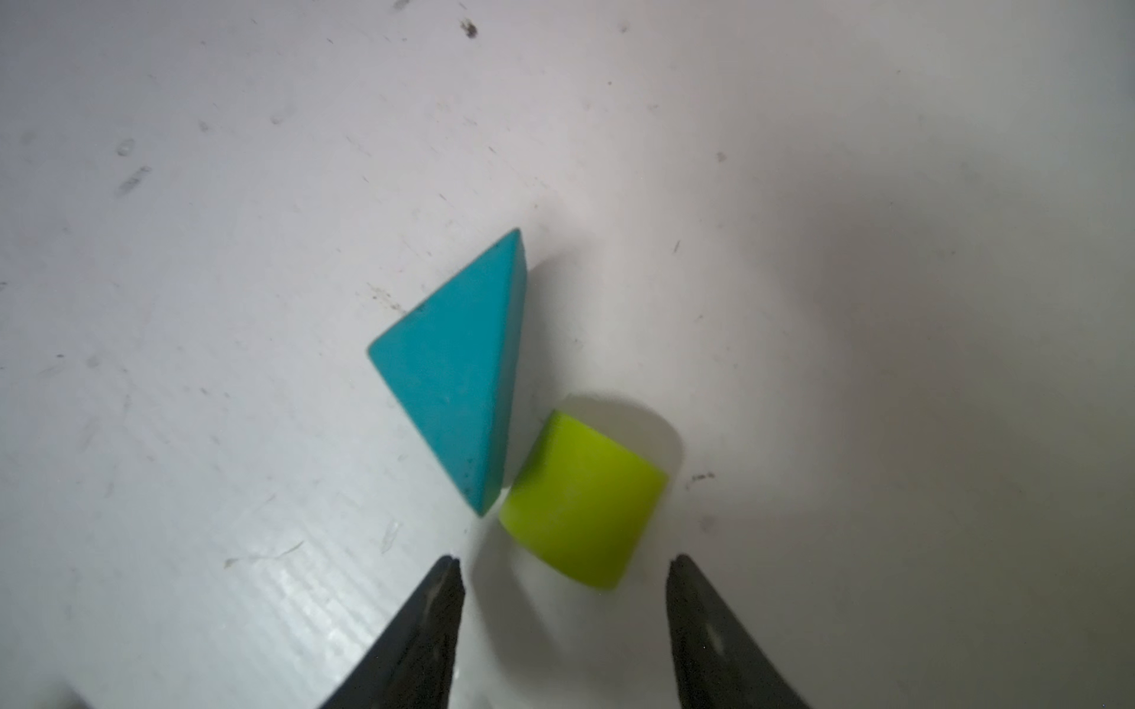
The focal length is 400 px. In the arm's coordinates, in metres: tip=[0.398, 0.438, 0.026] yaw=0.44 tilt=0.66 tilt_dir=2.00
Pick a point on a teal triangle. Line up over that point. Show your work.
Teal triangle: at (453, 367)
Spot straight below the gripper: (565, 578)
Offset right in the image: about -0.023 m
Offset up in the image: about 0.044 m
Image right, in the arm's axes = (cos(yaw), sin(yaw)) = (cos(0.44), sin(0.44)) = (0.905, 0.426)
Image up, in the arm's axes = (-sin(yaw), cos(yaw)) = (-0.426, 0.905)
Move = offset right * image right + offset up * image up = -0.023 * (0.905, 0.426) + 0.044 * (-0.426, 0.905) = (-0.040, 0.030) m
Target = tip + move = (0.398, 0.438) + (-0.040, 0.030) = (0.358, 0.468) m
Length of the move = sqrt((-0.040)^2 + 0.030^2) = 0.050 m
Lined up to begin with (within 0.02 m)? 0.050 >= 0.02, so no
